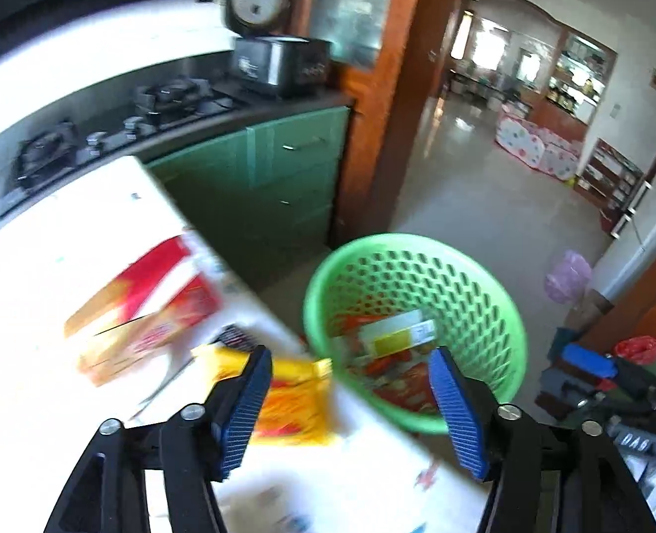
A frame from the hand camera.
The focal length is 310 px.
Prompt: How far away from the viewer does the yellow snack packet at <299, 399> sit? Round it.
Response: 21 cm, roughly.

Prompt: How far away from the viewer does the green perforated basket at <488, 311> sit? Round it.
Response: 38 cm, roughly.

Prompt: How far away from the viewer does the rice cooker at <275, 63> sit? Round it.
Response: 73 cm, roughly.

